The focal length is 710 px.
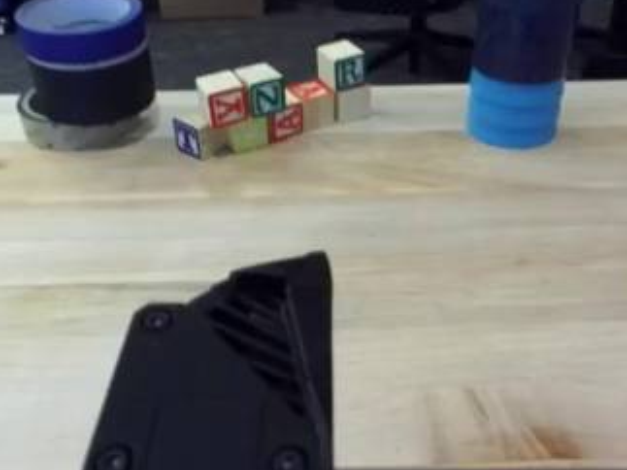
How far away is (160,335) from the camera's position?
0.129 m

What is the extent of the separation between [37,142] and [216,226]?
0.198 m

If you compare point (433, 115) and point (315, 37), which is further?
point (315, 37)

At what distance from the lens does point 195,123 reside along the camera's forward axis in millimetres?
546

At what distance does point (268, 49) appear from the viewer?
300.2 cm

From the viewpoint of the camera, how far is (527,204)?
1.648ft

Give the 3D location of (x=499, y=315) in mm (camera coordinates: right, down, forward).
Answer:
(109, 47, 413)

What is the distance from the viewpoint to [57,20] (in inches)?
22.46

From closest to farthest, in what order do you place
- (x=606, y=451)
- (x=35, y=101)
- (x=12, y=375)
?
1. (x=606, y=451)
2. (x=12, y=375)
3. (x=35, y=101)

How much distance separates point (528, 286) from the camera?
1.420 feet

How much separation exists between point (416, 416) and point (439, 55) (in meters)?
2.456

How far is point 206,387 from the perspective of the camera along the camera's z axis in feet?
0.384

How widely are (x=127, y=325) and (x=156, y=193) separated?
138 mm

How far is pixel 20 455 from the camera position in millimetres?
349

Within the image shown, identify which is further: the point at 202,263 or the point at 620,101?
the point at 620,101

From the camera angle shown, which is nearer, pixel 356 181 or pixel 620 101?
pixel 356 181

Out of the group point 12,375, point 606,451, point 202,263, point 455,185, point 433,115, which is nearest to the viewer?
point 606,451

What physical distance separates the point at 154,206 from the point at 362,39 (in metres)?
2.477

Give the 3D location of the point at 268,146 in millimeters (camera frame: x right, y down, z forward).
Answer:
(-36, -72, 578)

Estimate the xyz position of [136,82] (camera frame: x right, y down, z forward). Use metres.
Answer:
(-0.143, -0.124, 0.576)

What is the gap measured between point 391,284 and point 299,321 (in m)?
0.307

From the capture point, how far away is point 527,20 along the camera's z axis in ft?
1.658

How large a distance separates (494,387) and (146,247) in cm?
24.2
